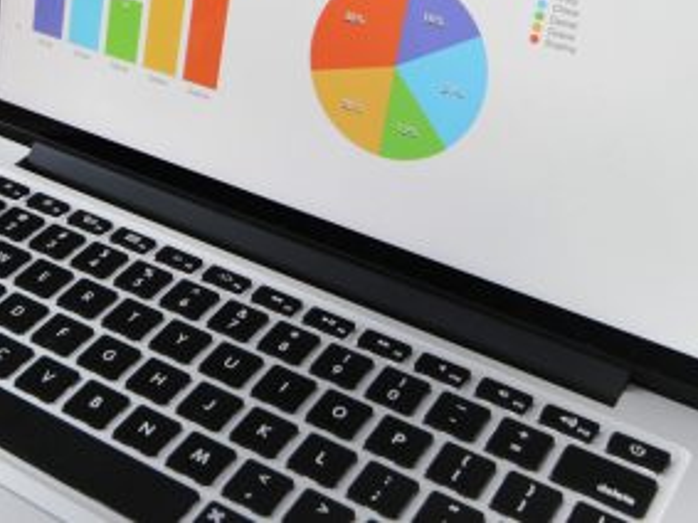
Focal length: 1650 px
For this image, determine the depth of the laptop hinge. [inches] 23.2 inches
